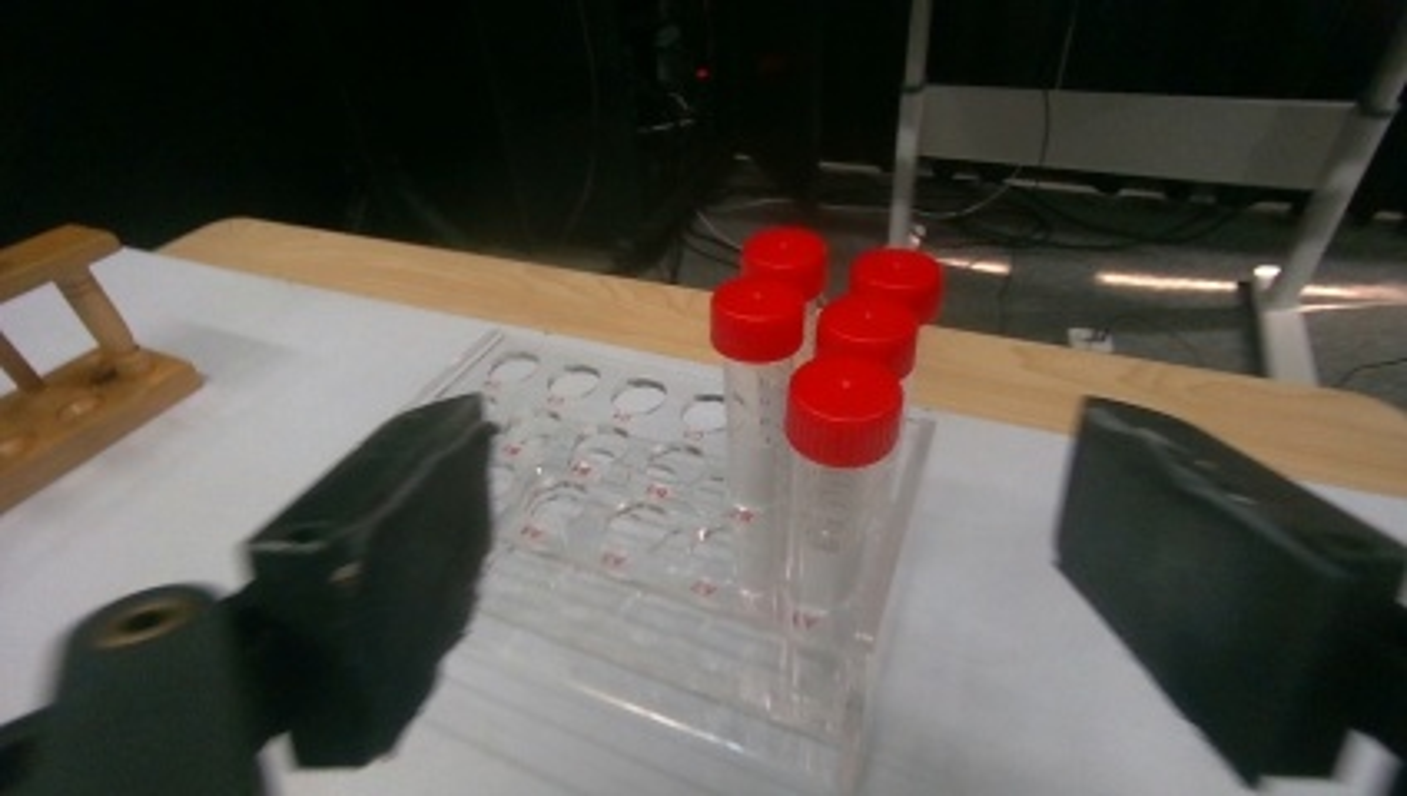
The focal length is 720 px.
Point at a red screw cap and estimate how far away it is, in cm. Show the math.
Location: (867, 326)
Opposite edges: (822, 319), (915, 344)
Span in pixels = sqrt((915 - 822)^2 + (344 - 319)^2) = 96 px
True span ≈ 2.0 cm
Depth = focal length * true span / span in pixels = 720 * 2.0 / 96 = 15.0 cm
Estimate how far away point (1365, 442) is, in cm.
31.0
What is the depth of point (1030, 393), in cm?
35.3
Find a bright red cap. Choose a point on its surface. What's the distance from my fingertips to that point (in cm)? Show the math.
Where the fingertips would meet: at (759, 438), depth ≈ 11.2 cm
Bright red cap: at (784, 253), depth ≈ 17.3 cm
Ahead = object depth - fingertip depth = 17.3 - 11.2 = 6.1 cm
Right of the fingertips ≈ 1.1 cm
Down from the fingertips ≈ -4.1 cm
Straight-line distance = sqrt(ahead^2 + right^2 + down^2) = sqrt(6.1^2 + 1.1^2 + (-4.1)^2) = 7.4 cm
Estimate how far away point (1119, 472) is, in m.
0.08
